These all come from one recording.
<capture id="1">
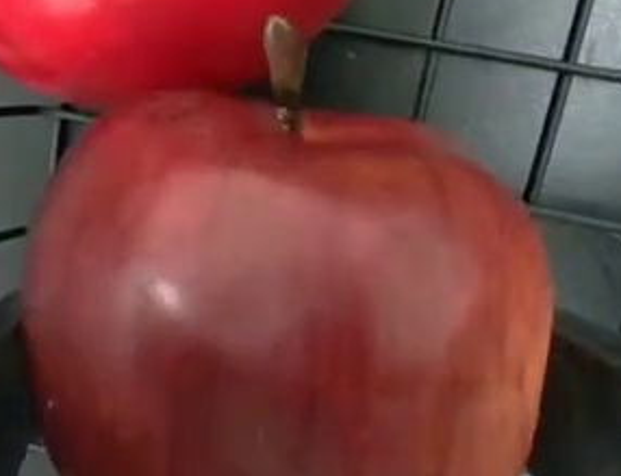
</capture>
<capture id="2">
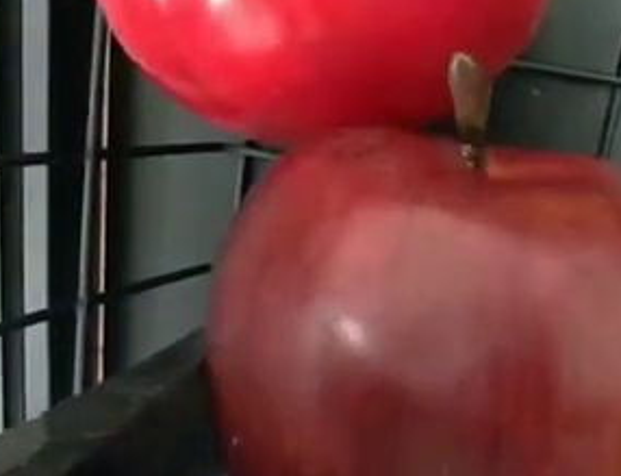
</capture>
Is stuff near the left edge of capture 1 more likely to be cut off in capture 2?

No

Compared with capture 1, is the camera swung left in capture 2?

Yes

